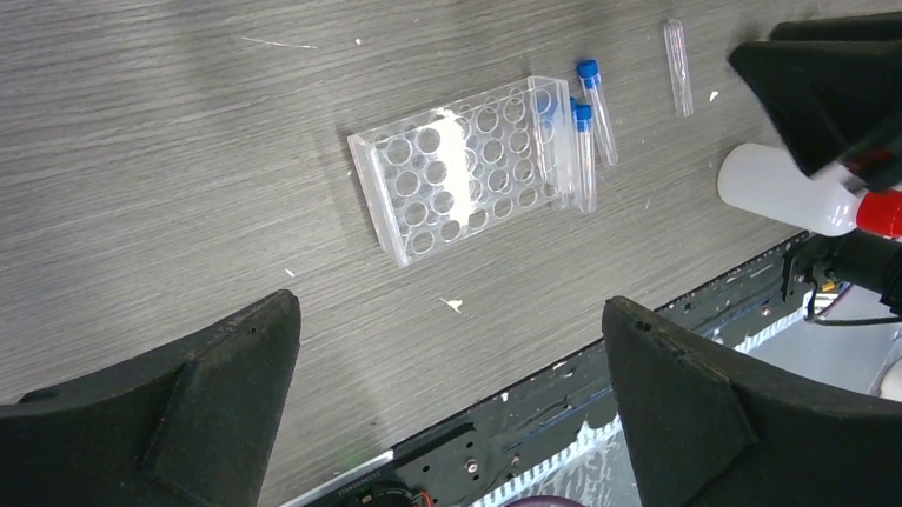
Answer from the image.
1. The white squeeze bottle seen at (764,187) is to the right of the end effector, true?
Yep.
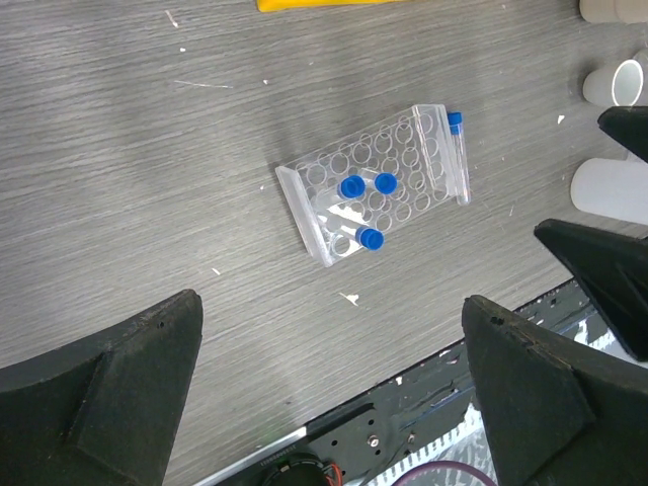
2. The tiny white cup seen at (614,83) is to the right of the end effector, true?
Yep.
